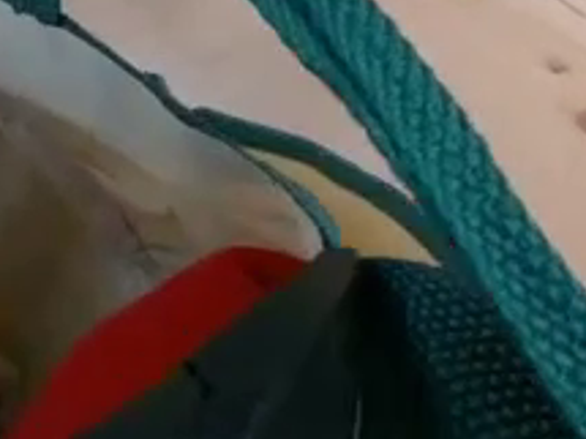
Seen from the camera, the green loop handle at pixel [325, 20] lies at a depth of 99 mm.
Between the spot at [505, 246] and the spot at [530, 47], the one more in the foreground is the spot at [505, 246].
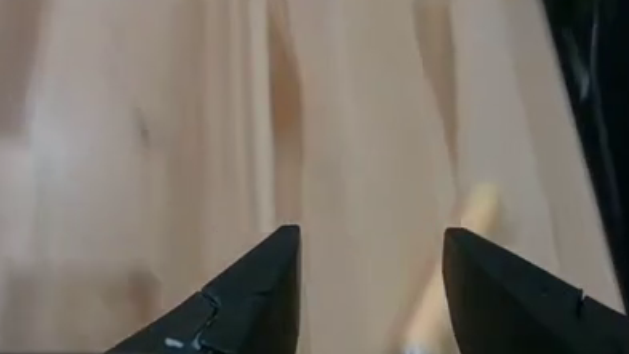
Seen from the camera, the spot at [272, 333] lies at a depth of 76 mm.
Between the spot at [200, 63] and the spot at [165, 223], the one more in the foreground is the spot at [165, 223].
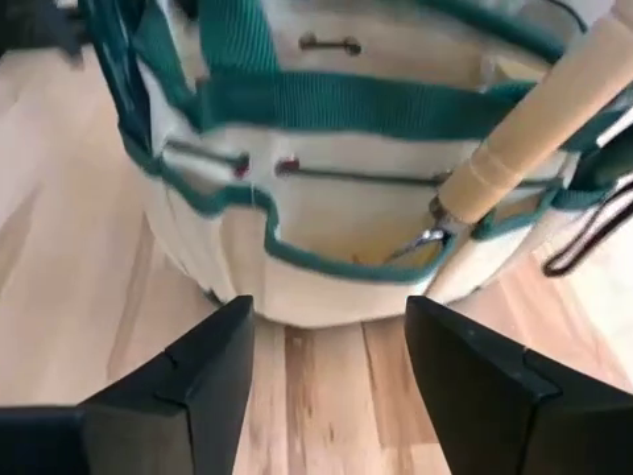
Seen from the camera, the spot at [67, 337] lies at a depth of 243 mm.
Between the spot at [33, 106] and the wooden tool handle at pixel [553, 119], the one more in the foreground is the wooden tool handle at pixel [553, 119].
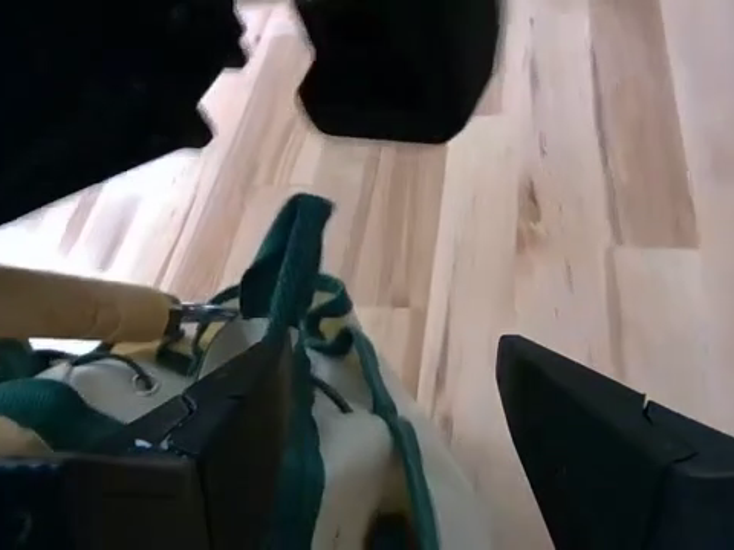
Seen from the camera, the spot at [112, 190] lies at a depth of 382 mm.
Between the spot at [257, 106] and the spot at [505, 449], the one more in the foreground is the spot at [505, 449].
